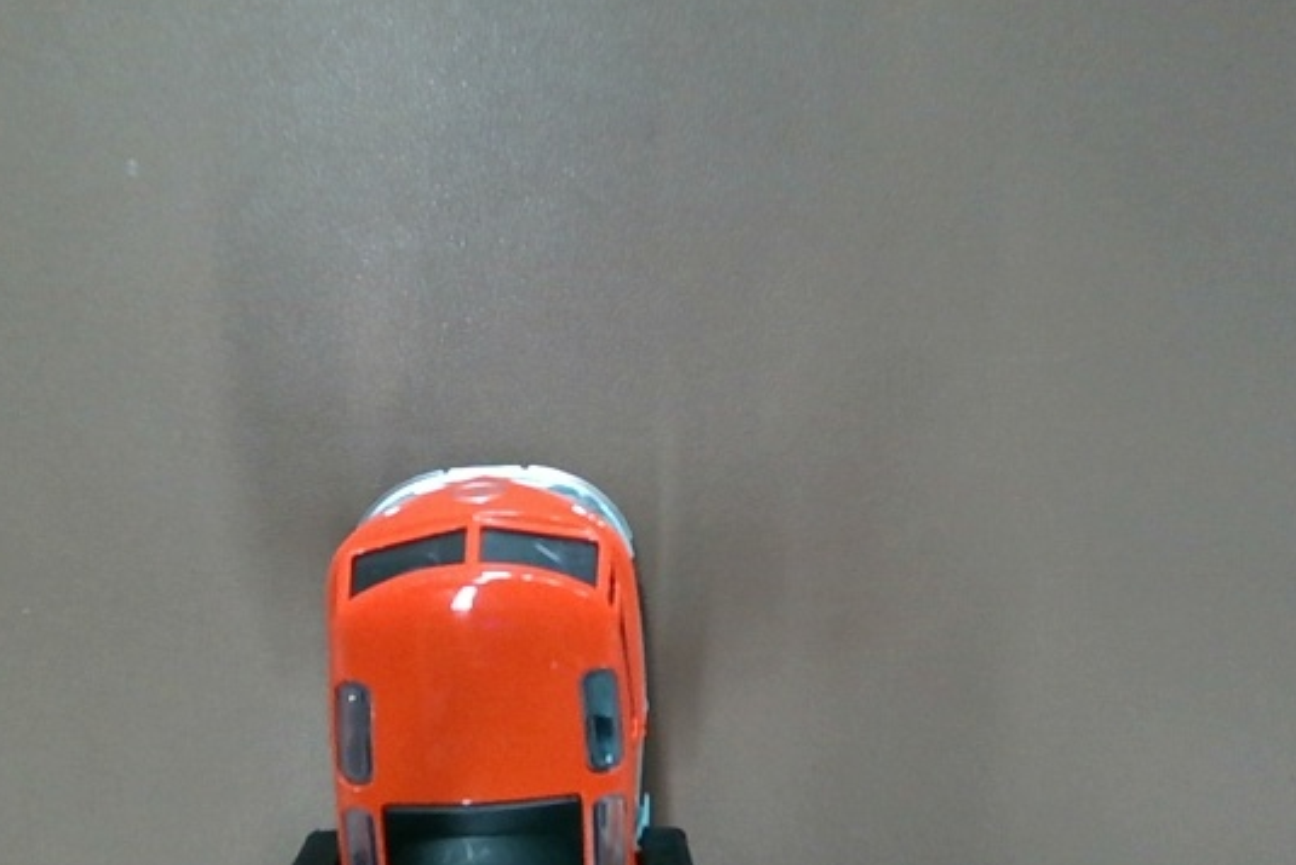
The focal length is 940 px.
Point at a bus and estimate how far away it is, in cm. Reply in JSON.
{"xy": [488, 672], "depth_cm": 13.2}
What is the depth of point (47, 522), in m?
0.175
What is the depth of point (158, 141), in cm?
16.8
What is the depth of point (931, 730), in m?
0.180
